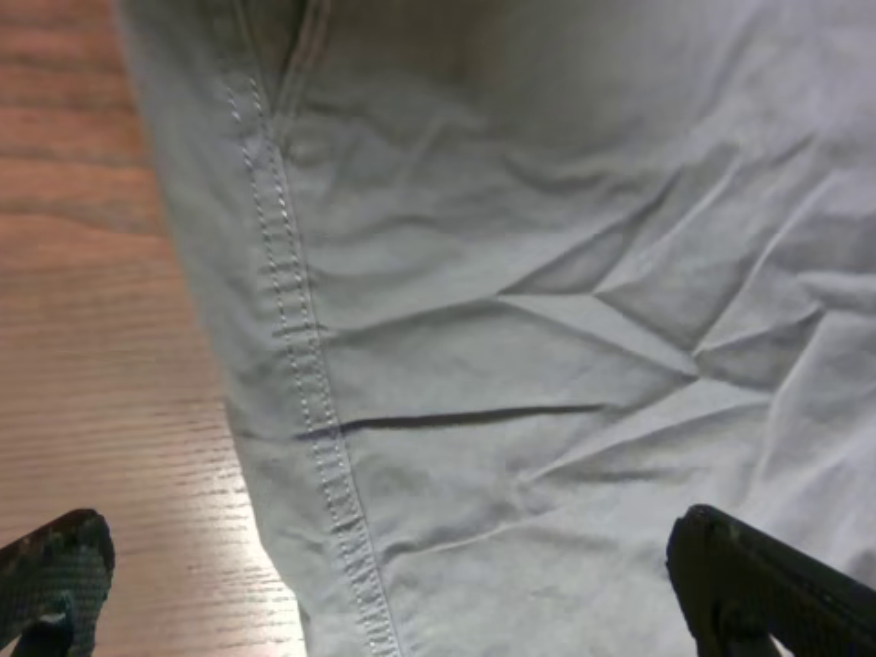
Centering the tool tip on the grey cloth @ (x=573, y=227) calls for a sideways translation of 56 mm to the right.
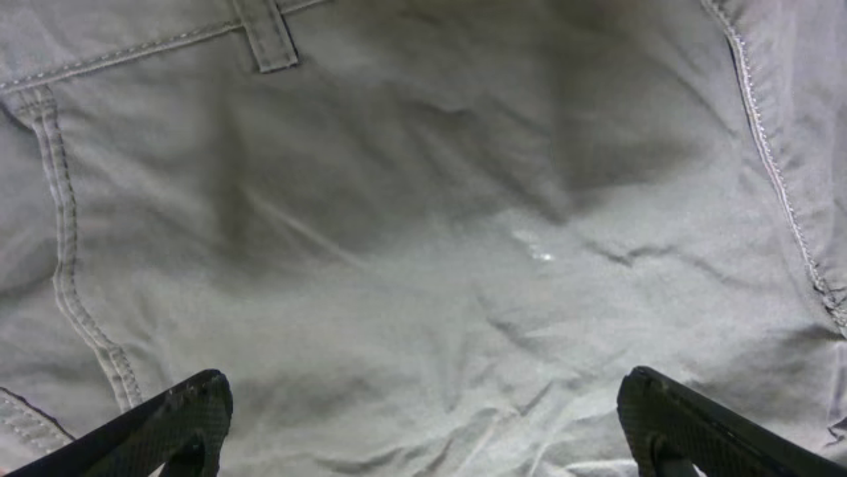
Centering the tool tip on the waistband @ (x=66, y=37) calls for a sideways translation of 99 mm to the left.
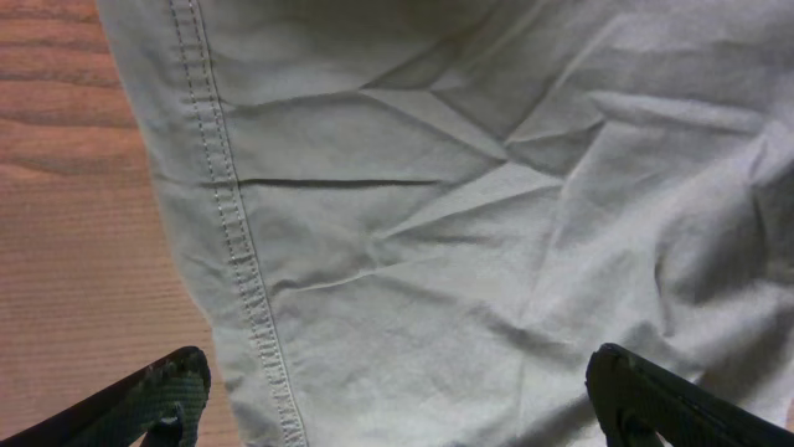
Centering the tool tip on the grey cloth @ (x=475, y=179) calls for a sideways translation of 34 mm to the right.
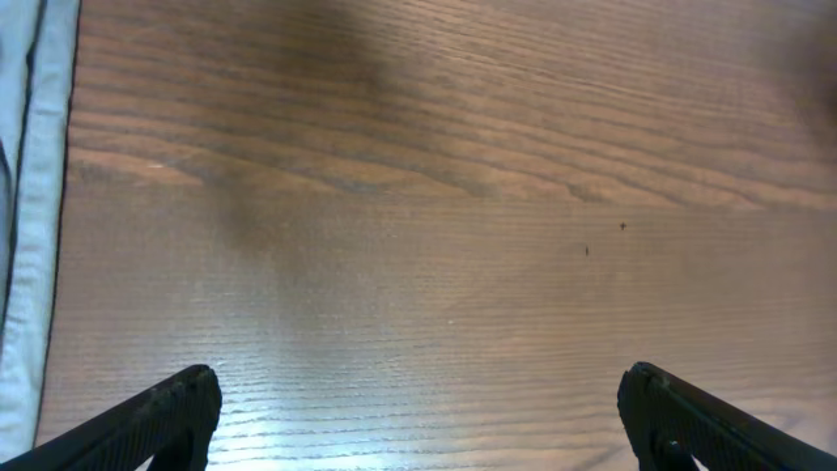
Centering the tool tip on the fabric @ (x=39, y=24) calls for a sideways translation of 190 mm to the left.
